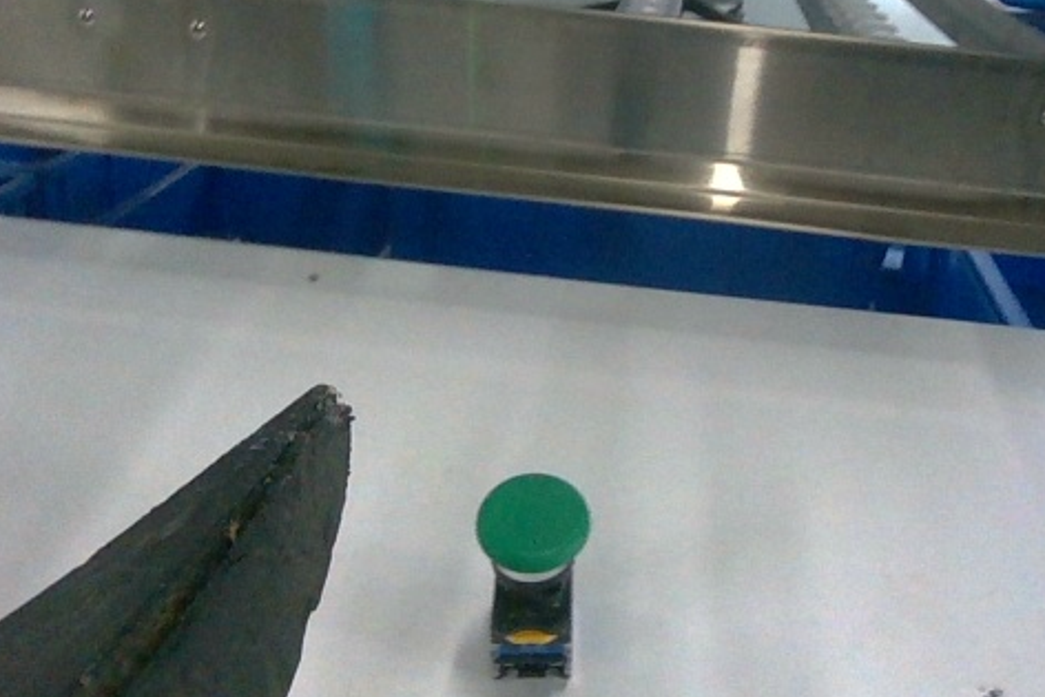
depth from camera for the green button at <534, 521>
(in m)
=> 0.30 m
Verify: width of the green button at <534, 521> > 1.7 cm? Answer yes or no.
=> Yes
